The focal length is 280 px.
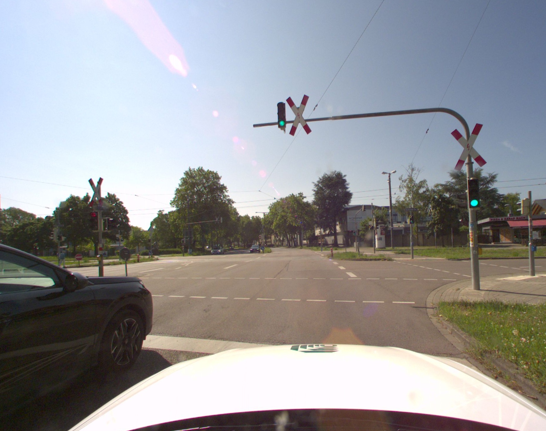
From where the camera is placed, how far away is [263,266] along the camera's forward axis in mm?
17723

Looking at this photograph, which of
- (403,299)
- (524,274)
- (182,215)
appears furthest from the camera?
(182,215)

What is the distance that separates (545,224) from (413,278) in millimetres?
38194

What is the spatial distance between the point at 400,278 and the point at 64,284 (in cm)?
1025

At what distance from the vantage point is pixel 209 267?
757 inches

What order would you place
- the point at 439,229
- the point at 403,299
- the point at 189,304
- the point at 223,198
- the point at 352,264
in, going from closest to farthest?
the point at 403,299 < the point at 189,304 < the point at 352,264 < the point at 439,229 < the point at 223,198

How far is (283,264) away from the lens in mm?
18877

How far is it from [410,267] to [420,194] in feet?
119

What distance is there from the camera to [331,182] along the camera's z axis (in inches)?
2560

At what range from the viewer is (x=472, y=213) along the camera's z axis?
58.7 metres

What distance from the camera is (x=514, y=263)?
13.0 metres

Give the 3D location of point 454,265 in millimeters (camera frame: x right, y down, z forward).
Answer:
(9478, 2553, 13609)

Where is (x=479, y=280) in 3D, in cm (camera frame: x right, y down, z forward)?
(711, 220, 883)

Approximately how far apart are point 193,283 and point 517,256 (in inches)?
709

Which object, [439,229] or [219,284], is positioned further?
[439,229]

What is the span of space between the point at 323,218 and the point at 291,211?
7.32 m

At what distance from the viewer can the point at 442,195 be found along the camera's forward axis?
1566 inches

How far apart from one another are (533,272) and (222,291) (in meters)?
11.4

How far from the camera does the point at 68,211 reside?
5820 cm

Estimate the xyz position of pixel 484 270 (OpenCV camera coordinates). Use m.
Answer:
(9.56, 2.40, 11.55)

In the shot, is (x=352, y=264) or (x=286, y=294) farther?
(x=352, y=264)

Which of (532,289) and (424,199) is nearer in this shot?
(532,289)

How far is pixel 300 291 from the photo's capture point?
27.3 ft
